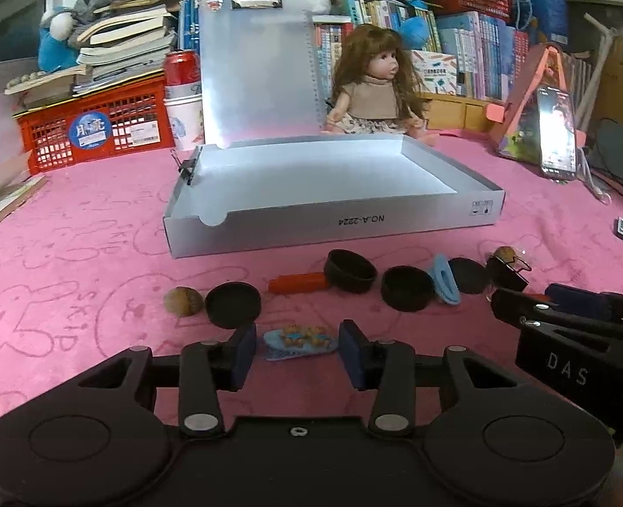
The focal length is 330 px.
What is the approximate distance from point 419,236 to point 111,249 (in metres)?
0.270

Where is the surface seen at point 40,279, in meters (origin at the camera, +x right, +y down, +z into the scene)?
(-0.234, 0.023, 0.208)

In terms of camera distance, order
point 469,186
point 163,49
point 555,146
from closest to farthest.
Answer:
point 469,186 → point 555,146 → point 163,49

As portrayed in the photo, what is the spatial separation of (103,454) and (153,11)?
0.671 meters

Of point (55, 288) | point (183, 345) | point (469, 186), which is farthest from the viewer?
point (469, 186)

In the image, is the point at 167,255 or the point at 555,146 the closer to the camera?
the point at 167,255

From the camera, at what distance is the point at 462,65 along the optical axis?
0.611 metres

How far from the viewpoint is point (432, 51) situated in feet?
2.086

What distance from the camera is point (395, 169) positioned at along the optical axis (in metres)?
0.408

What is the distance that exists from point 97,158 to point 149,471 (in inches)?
27.75

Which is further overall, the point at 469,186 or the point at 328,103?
the point at 328,103

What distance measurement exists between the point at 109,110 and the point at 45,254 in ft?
1.386

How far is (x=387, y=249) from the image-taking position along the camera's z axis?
25.0cm

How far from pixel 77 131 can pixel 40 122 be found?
11.0 centimetres

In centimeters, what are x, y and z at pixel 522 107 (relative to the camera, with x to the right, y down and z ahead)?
(39.5, -26.7, 46.7)

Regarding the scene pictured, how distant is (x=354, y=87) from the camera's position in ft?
1.805

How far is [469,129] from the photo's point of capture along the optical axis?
0.668 metres

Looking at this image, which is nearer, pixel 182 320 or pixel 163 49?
pixel 182 320

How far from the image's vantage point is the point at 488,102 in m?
0.669

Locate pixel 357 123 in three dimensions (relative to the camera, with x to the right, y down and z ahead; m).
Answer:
(0.090, -0.250, 0.588)

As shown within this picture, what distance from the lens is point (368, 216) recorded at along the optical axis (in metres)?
0.250

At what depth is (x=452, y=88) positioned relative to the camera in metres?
0.632

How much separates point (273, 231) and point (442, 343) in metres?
0.142
